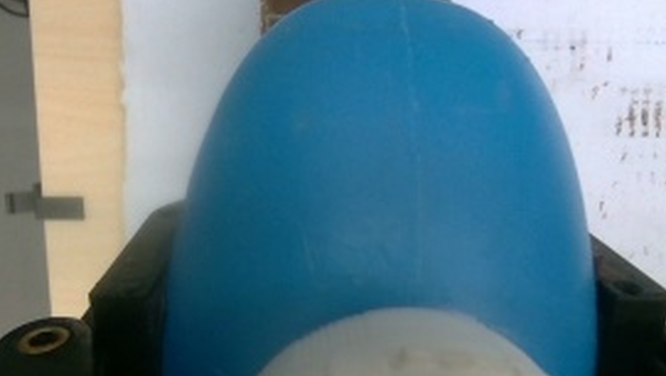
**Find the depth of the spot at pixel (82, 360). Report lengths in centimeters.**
~6.4 centimeters

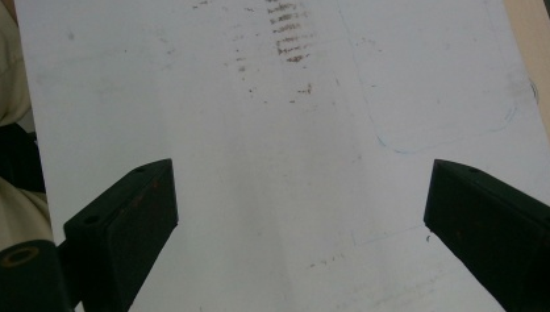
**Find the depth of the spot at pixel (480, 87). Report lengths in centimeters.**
~31.8 centimeters

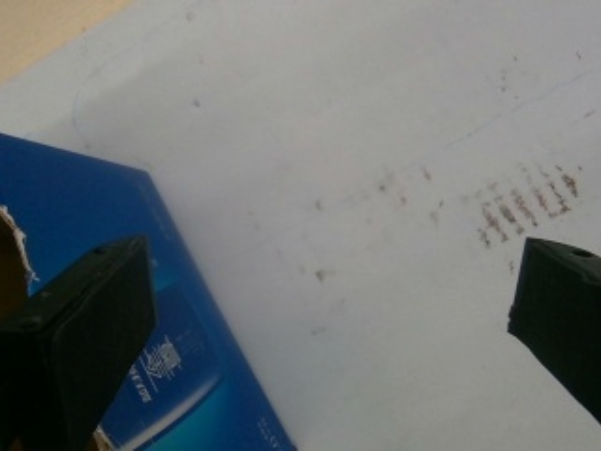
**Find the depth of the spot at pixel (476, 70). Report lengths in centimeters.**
~28.3 centimeters

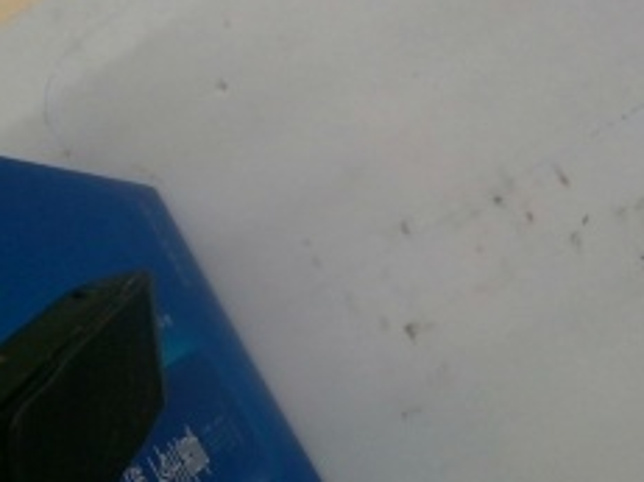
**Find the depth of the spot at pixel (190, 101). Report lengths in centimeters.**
~32.2 centimeters

